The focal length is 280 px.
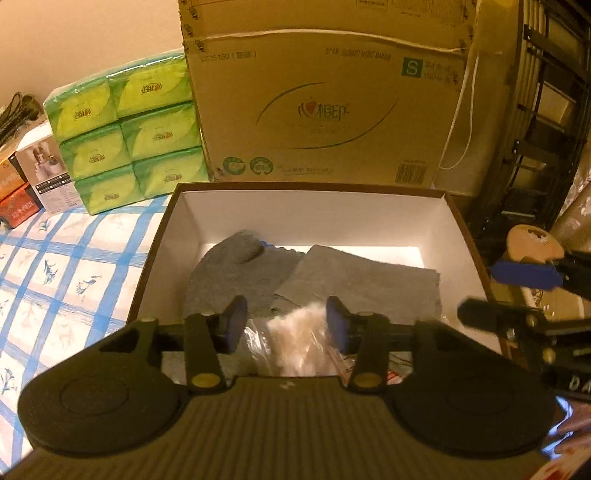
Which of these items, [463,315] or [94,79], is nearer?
[463,315]

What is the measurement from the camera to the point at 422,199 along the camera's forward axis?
321 mm

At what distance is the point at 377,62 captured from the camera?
29.4 cm

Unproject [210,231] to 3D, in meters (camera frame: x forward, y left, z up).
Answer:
(0.379, 0.109, 0.005)

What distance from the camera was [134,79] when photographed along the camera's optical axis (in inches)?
12.79

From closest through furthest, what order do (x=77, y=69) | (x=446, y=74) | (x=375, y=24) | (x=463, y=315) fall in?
1. (x=463, y=315)
2. (x=375, y=24)
3. (x=446, y=74)
4. (x=77, y=69)

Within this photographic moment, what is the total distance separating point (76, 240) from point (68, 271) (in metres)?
0.071

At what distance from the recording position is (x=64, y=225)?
0.428m

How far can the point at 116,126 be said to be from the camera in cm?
36.3

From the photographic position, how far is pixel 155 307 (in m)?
0.250

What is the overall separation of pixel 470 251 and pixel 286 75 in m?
0.317

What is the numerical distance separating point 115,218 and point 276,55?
0.388m

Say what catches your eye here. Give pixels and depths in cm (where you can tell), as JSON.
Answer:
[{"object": "big cardboard carton", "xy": [325, 103], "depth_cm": 35.5}, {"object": "black rack", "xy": [547, 148]}]

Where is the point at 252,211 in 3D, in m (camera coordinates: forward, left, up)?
(0.346, 0.045, 0.030)

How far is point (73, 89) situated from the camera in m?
0.295

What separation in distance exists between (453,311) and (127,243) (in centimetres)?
48.7

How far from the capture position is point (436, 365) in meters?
0.060

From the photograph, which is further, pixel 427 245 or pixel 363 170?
pixel 363 170
